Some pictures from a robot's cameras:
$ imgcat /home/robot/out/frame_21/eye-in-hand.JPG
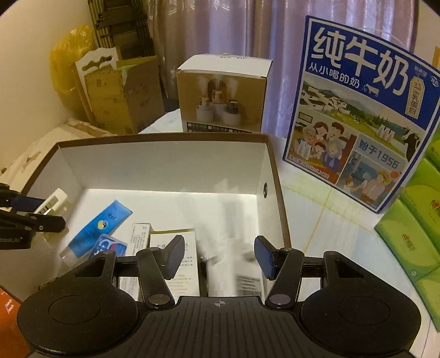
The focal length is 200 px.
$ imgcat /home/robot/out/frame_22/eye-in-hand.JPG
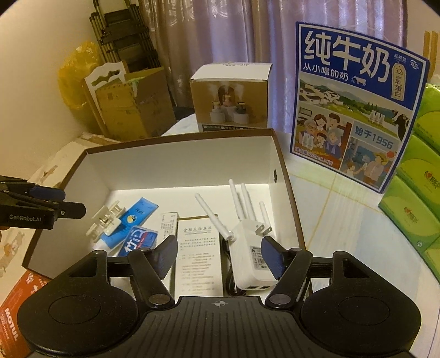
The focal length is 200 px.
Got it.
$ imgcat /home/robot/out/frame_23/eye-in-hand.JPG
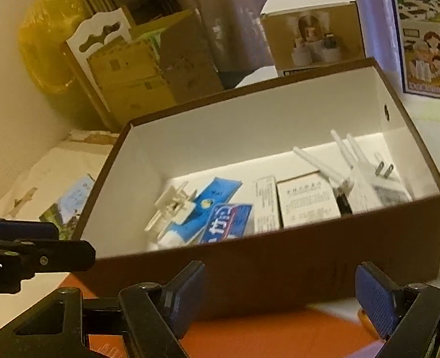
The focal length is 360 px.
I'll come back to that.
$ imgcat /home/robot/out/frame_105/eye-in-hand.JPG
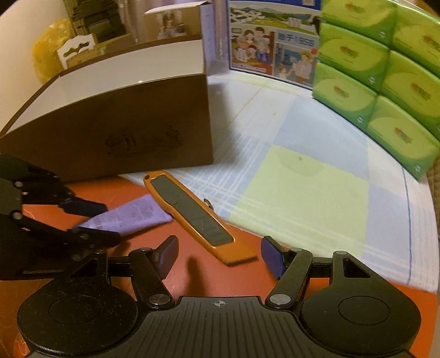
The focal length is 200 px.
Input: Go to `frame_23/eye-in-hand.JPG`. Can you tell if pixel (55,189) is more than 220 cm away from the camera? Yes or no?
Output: no
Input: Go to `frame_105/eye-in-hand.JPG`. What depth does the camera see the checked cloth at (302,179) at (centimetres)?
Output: Roughly 23.5 cm.
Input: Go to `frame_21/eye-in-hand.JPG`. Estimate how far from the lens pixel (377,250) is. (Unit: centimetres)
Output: It's roughly 25.5 cm from the lens.
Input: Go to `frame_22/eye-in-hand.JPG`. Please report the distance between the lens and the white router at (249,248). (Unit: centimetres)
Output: About 23.5 cm from the camera.
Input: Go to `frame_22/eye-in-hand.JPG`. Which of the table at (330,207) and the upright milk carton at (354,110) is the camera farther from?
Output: The table sits farther back.
